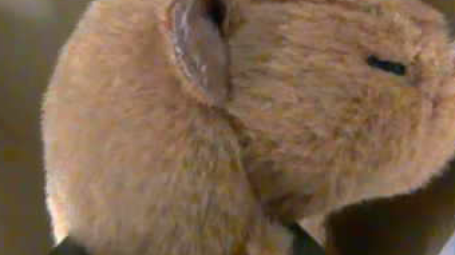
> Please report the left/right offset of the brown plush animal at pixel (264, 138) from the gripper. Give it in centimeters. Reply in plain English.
Relative to the jaws, the side-to-side position of the brown plush animal at pixel (264, 138) is 1.3 cm to the right.
